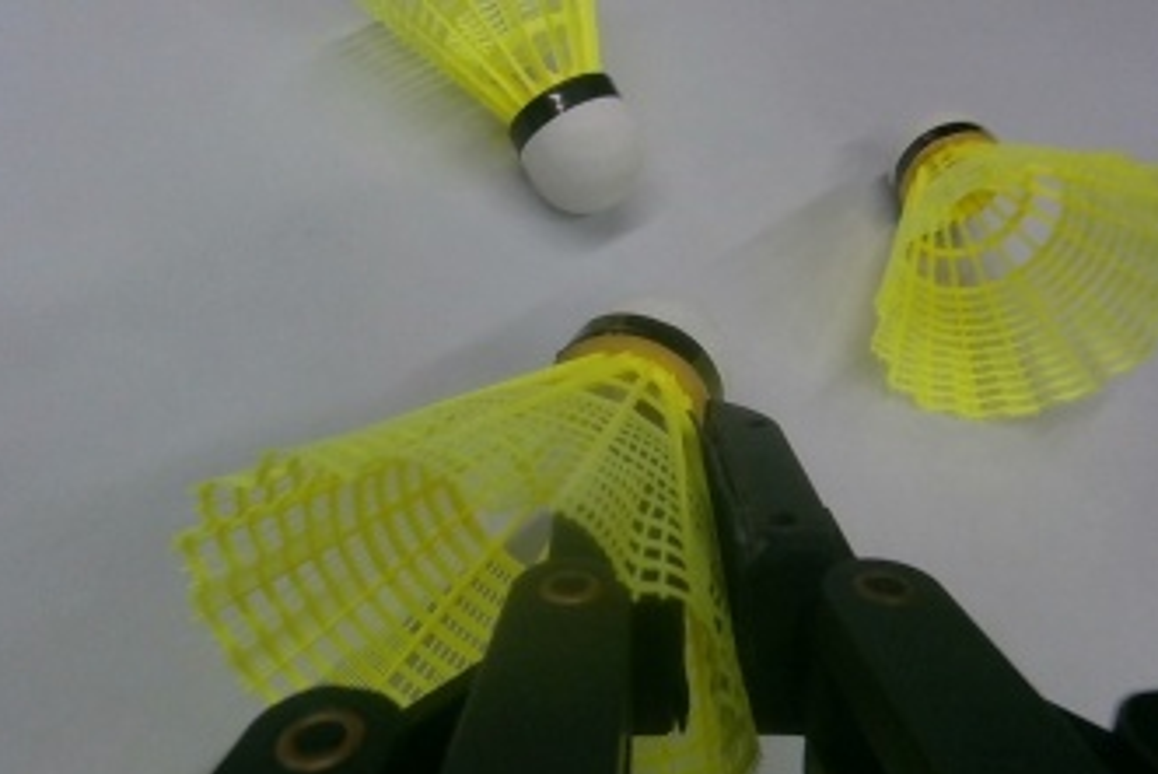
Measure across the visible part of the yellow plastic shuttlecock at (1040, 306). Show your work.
True size ≈ 5.9 cm
Edges: (1024, 414), (1064, 151)
Size in pixels = √((1064 - 1024)² + (414 - 151)²) = 266 px
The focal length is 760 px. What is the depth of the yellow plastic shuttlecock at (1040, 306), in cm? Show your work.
Depth = focal length × true size / size in pixels = 760 × 5.9 / 266 = 16.9 cm
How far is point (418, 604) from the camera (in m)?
0.107
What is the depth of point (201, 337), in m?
0.142
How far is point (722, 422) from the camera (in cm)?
10.1
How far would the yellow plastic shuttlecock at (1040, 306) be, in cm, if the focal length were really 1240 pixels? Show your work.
Depth = focal length × true size / size in pixels = 1240 × 5.9 / 266 = 27.5 cm
